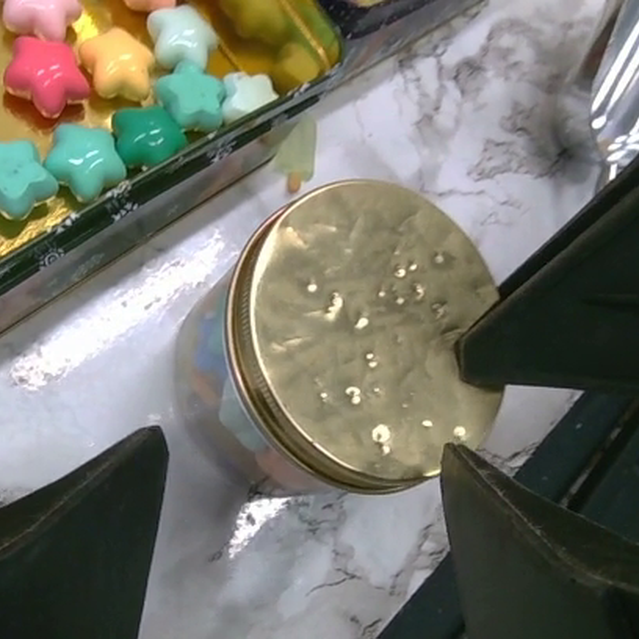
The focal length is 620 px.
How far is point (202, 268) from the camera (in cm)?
21.1
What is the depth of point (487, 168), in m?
0.29
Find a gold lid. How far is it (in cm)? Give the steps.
Location: (359, 285)
Edge pixels: (358, 180), (368, 490)
Size in pixels = √((368 - 358)² + (490 - 180)²) = 310 px
True size ≈ 8.2 cm
Depth = focal length · true size / size in pixels = 620 · 8.2 / 310 = 16.4 cm
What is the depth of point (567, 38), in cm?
34.7
